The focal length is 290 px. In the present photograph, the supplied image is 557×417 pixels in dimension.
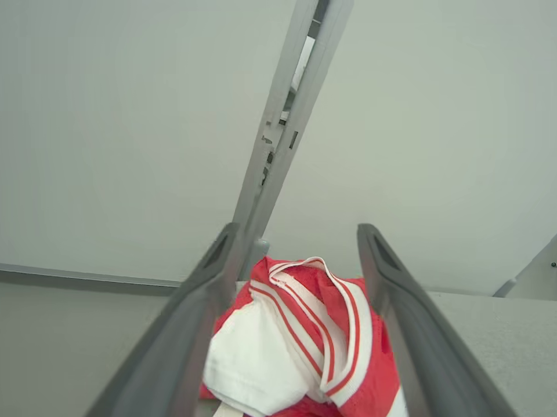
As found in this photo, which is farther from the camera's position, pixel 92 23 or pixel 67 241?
pixel 67 241

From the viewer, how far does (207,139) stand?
54.2 cm

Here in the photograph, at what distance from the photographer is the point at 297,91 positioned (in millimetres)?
524

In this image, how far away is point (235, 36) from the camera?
46.6 cm

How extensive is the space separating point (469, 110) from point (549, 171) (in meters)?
0.350

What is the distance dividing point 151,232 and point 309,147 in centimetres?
38.2

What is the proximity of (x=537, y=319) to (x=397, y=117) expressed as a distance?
50.1 cm

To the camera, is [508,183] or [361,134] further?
[508,183]

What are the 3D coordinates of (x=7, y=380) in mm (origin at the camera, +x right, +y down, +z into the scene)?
(-490, 309, 480)

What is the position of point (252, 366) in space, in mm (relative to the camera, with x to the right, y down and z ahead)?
(-22, 134, 230)

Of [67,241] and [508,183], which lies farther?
[508,183]

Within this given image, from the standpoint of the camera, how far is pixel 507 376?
1.128ft

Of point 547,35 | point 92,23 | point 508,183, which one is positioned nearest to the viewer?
point 92,23

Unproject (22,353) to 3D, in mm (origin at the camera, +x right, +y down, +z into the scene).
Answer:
(-498, 280, 527)

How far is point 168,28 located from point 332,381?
51.5 centimetres

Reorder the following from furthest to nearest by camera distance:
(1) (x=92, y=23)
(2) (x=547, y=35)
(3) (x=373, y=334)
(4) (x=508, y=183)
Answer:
(4) (x=508, y=183) → (2) (x=547, y=35) → (1) (x=92, y=23) → (3) (x=373, y=334)

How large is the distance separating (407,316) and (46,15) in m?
0.585

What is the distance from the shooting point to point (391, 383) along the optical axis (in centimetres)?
20.6

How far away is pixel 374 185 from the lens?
642 millimetres

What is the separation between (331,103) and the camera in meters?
0.538

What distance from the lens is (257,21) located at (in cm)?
46.0

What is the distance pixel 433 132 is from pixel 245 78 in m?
0.401

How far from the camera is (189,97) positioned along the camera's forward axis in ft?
1.645
